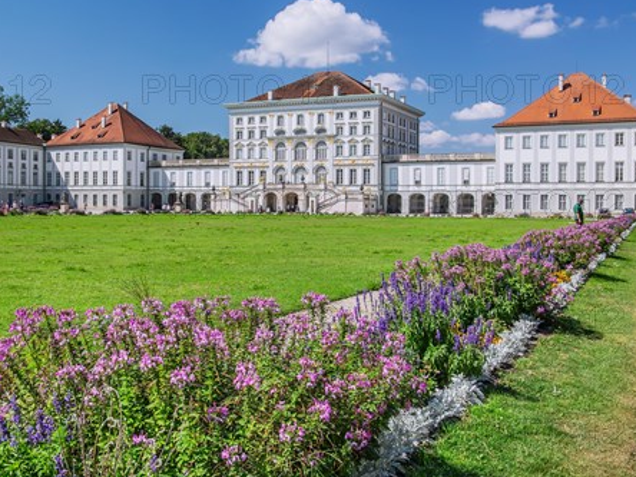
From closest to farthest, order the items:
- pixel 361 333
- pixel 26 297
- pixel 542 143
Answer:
1. pixel 361 333
2. pixel 26 297
3. pixel 542 143

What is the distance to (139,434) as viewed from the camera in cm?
342

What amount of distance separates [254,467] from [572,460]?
3.19m

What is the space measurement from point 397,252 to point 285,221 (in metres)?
32.3

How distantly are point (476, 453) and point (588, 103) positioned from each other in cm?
7927

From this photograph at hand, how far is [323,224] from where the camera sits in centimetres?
4984

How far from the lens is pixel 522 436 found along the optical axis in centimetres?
593

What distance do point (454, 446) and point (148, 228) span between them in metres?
36.6

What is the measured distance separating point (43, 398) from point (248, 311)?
200 cm

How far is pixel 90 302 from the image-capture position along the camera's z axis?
1168cm

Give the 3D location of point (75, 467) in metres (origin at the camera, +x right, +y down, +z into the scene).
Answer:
(-1.07, 1.01, 3.03)

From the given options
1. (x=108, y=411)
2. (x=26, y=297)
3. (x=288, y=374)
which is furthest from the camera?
(x=26, y=297)

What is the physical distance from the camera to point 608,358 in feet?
29.0

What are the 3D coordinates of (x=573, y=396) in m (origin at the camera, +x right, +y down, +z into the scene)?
(2.58, 1.59, 7.22)

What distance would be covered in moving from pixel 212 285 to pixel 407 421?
902 centimetres

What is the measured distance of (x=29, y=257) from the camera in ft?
68.0

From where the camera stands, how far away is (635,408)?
6904 millimetres

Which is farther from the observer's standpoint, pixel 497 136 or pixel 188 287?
pixel 497 136

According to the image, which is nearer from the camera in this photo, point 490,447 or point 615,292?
point 490,447

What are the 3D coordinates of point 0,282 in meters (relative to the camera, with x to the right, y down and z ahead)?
(-6.63, 0.93, 14.35)

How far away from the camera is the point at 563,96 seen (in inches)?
3119

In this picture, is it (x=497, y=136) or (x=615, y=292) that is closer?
(x=615, y=292)

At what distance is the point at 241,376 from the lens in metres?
3.90
